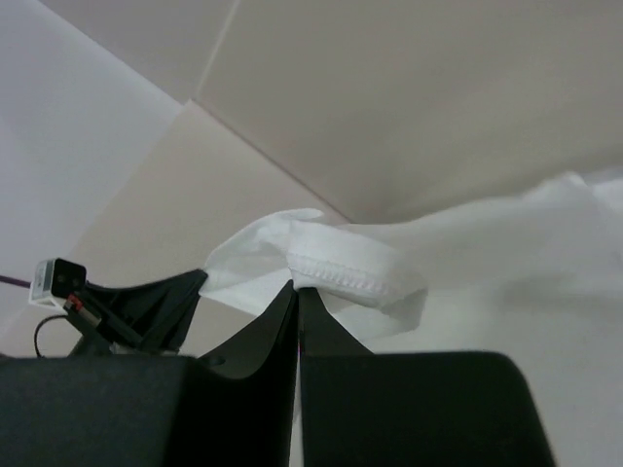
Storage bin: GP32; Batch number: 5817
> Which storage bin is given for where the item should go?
The item should go in storage bin GP32.
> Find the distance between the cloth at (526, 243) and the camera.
0.562 meters
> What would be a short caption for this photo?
Robot grippers handling white fabric
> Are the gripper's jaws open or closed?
Closed, or very nearly so
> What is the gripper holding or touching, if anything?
It is gripping a piece of white fabric.
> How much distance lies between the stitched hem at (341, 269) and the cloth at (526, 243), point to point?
0.510 meters
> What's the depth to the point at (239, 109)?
0.793 meters
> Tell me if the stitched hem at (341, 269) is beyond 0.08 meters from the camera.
Yep
